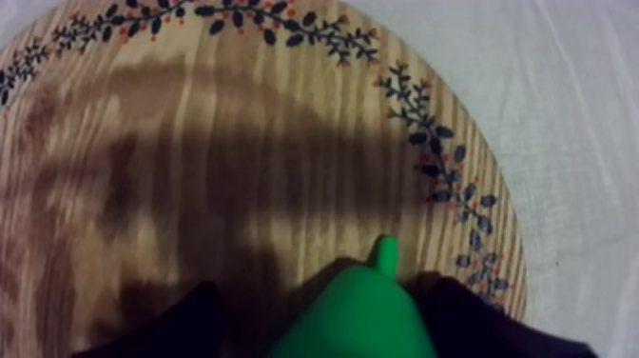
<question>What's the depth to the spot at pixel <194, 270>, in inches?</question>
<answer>5.9 in.</answer>
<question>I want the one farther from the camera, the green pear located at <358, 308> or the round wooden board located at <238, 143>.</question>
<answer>The round wooden board.</answer>
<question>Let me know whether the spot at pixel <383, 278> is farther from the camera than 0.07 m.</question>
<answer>Yes.</answer>
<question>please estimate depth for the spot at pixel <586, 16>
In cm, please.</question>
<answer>18.3 cm.</answer>
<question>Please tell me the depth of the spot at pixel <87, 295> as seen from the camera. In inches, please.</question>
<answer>5.7 in.</answer>
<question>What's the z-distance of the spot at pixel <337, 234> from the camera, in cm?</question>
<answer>15.6 cm.</answer>
